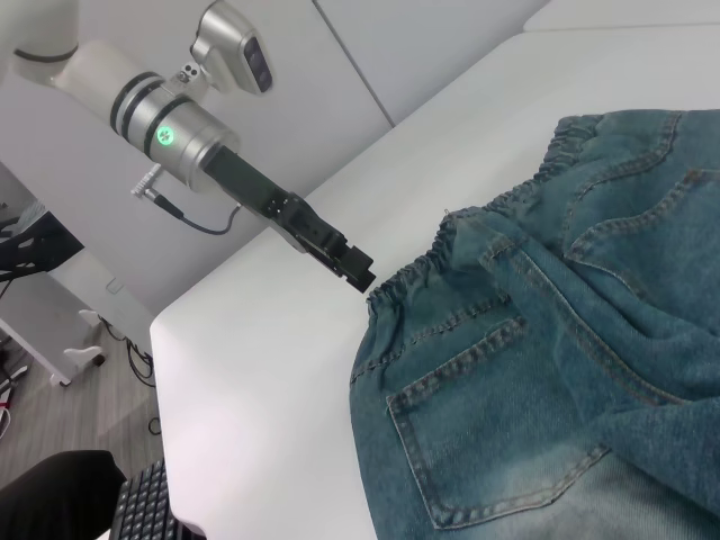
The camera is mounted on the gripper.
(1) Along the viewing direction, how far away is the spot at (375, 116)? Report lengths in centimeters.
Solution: 86.5 cm or so.
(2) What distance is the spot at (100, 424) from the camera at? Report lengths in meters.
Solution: It's about 2.659 m away.
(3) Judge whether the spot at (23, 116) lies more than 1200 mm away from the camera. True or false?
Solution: false
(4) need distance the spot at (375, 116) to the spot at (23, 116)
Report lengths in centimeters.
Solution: My estimate is 40.0 cm.
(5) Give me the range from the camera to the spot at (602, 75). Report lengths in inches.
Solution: I'd estimate 24.7 in.
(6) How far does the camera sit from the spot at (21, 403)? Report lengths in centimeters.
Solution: Somewhere near 345.1 cm.
